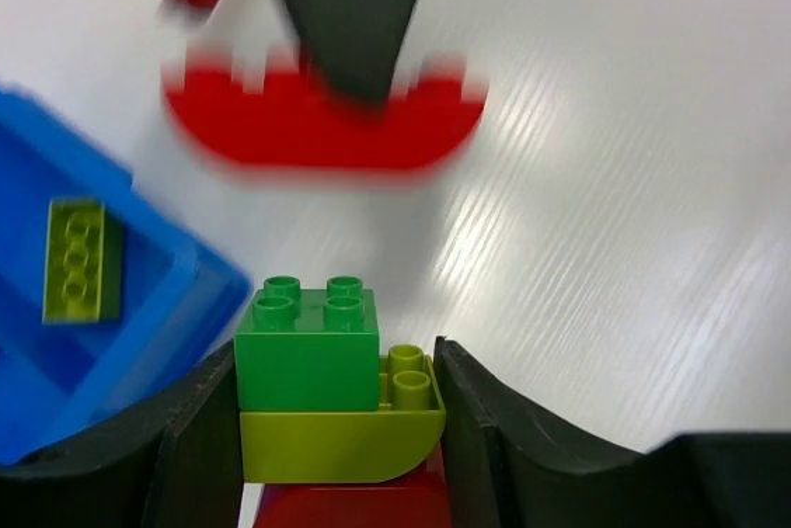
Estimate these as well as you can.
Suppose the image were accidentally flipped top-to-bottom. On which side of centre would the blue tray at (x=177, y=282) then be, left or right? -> left
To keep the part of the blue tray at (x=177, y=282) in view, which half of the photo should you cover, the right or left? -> right
